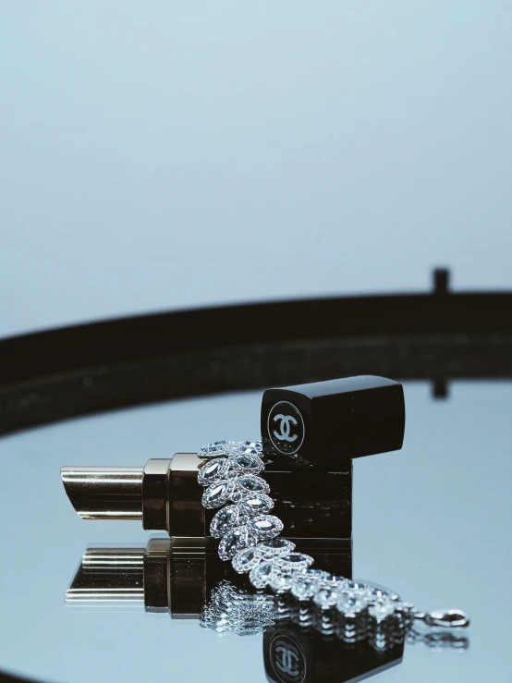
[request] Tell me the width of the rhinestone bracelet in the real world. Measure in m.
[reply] 0.015 metres.
